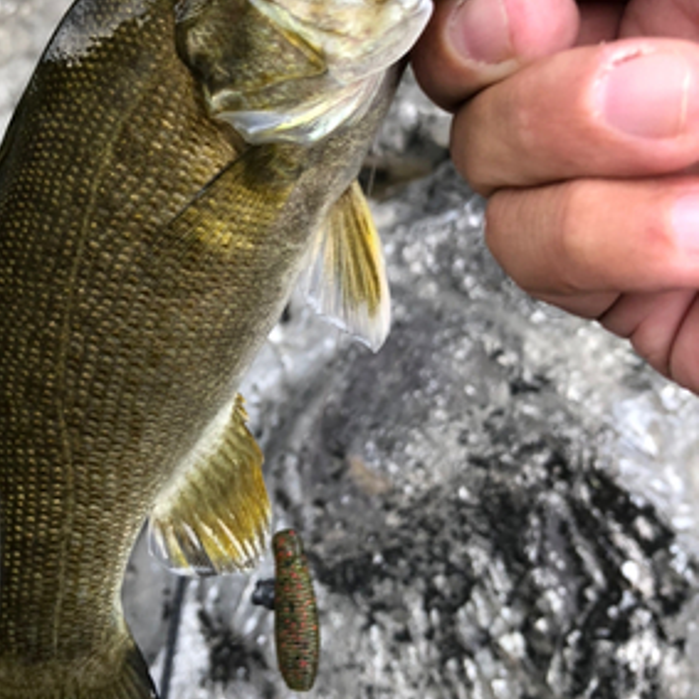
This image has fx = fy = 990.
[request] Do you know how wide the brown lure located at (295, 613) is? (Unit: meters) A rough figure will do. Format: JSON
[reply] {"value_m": 0.01}
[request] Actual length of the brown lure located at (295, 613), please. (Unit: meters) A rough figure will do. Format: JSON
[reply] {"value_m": 0.03}
